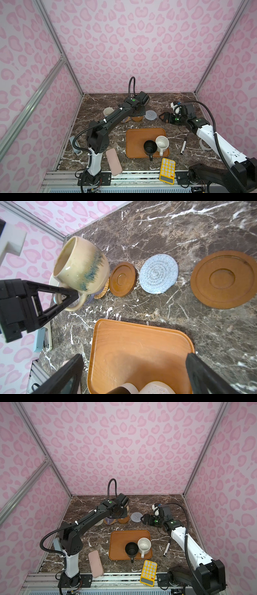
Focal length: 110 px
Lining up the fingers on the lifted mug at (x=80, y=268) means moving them 9 centimetres left and 5 centimetres up.
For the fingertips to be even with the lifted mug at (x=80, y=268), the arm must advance 12 centimetres.
